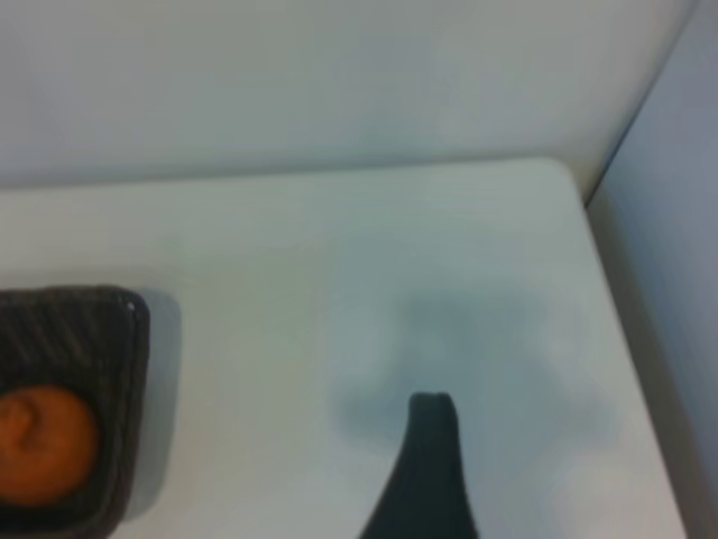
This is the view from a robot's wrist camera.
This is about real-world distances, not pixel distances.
pixel (x=52, y=437) to pixel (x=137, y=87) straight line = 30.1 cm
pixel (x=163, y=118) to pixel (x=619, y=119) straight line = 45.5 cm
pixel (x=383, y=442) to pixel (x=611, y=445) straight line = 17.6 cm
pixel (x=163, y=118) depth = 55.5 cm
pixel (x=619, y=119) depth (from camera) = 59.3 cm
distance from camera to pixel (x=305, y=376) = 49.8 cm
pixel (x=611, y=445) z-depth = 44.8 cm
